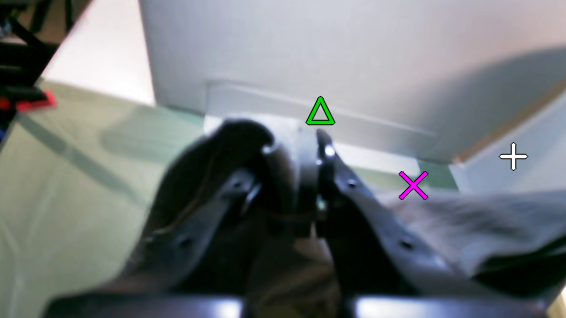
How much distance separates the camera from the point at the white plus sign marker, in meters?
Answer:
About 0.602 m from the camera.
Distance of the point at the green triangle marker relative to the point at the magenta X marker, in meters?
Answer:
0.314 m or so.
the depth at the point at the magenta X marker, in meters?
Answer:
The depth is 0.634 m.
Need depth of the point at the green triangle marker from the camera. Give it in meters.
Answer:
Estimated at 0.555 m.
